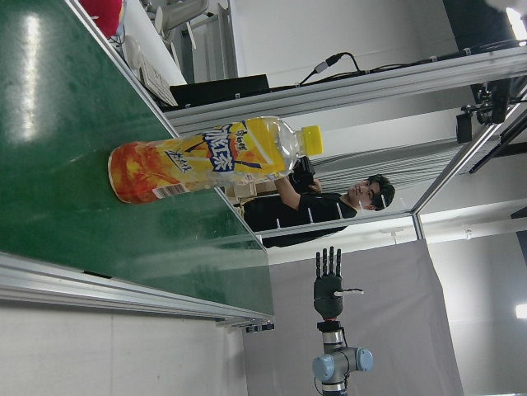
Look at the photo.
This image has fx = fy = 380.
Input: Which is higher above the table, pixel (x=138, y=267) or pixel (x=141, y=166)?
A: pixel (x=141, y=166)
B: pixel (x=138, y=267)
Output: A
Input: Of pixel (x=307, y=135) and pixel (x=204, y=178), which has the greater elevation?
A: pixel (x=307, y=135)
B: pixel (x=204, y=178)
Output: A
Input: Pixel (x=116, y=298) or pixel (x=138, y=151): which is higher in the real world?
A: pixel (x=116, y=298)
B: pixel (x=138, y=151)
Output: B
